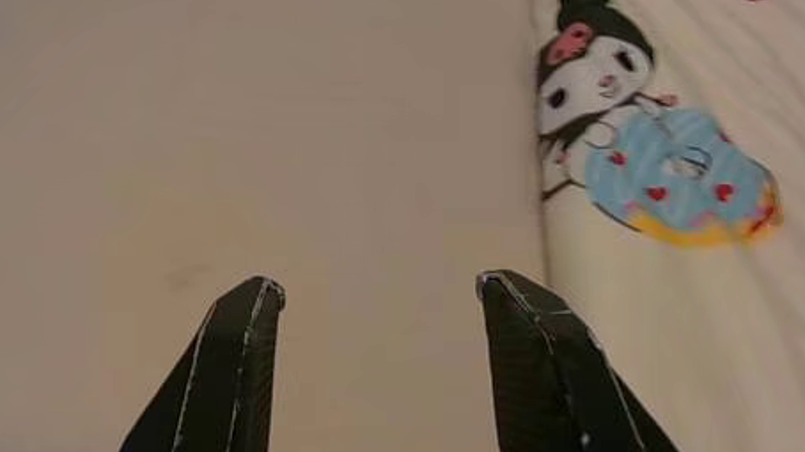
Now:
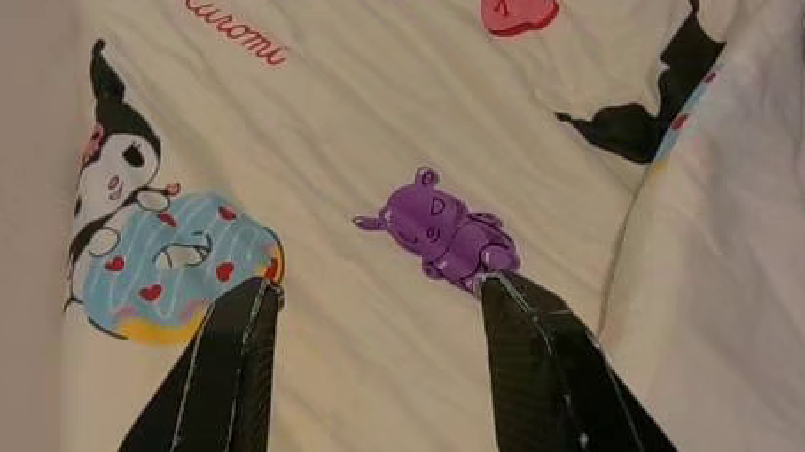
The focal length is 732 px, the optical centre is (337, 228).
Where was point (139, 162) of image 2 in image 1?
[629, 67]
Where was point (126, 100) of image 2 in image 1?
[613, 5]
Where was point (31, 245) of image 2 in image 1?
[498, 126]
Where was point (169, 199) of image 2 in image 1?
[663, 109]
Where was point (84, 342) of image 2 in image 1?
[589, 226]
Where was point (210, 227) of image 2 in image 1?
[708, 146]
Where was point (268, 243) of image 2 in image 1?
[762, 177]
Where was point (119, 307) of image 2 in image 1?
[628, 200]
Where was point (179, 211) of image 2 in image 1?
[675, 124]
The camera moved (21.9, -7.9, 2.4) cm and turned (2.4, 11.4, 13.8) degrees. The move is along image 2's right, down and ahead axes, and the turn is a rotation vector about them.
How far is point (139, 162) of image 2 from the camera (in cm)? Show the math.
Match in image 1: (629, 67)
Lens distortion: small
Without the rotation = (629, 67) rotated by (-2.4, -11.4, -13.8) degrees = (431, 62)
Shift in x = 431 − 139 = 292 px
Pixels from centre = 431 − 337 = 94 px
Depth = (focal length × move right − pixels from centre × move ahead) ÷ shift = (732 × 21.9 − 94 × 2.4) ÷ 292 = (16030.8 − 225.6) ÷ 292 = 15805.2 ÷ 292 = 54.1 cm
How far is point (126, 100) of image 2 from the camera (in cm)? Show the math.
Match in image 1: (613, 5)
Lens distortion: small
Without the rotation = (613, 5) rotated by (-2.4, -11.4, -13.8) degrees = (402, 8)
Shift in x = 402 − 126 = 276 px
Pixels from centre = 402 − 337 = 65 px
Depth = (focal length × move right − pixels from centre × move ahead) ÷ shift = (732 × 21.9 − 65 × 2.4) ÷ 276 = (16030.8 − 156) ÷ 276 = 15874.8 ÷ 276 = 57.5 cm
